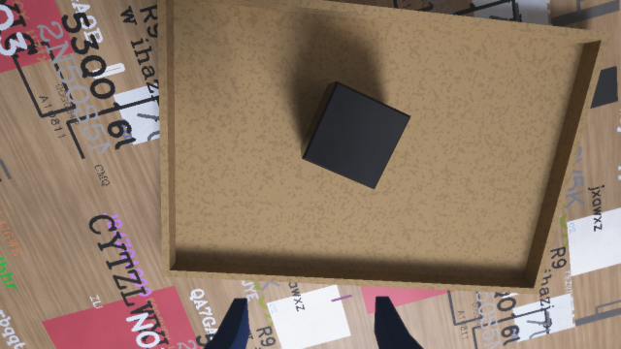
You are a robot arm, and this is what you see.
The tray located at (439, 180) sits 7.0 in from the camera.
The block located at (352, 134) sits 5.3 in from the camera.
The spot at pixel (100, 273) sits 7.3 in from the camera.
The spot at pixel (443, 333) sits 8.1 in from the camera.
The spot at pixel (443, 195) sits 7.1 in from the camera.
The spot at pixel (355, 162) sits 5.4 in from the camera.
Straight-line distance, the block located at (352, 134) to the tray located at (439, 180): 2.8 in.
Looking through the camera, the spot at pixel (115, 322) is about 7.6 in away.
